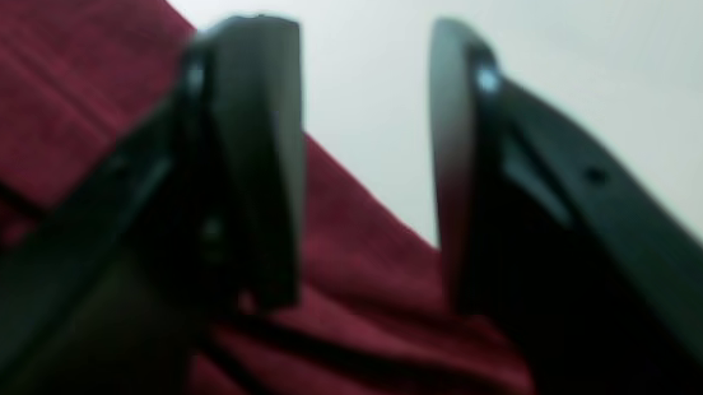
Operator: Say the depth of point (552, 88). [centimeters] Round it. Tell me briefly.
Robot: 24 centimeters, roughly.
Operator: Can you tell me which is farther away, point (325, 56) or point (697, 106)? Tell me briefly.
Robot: Point (697, 106) is further away.
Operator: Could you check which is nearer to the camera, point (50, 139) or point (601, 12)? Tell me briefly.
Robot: Point (50, 139) is closer.
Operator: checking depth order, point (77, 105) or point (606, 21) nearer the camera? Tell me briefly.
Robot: point (77, 105)
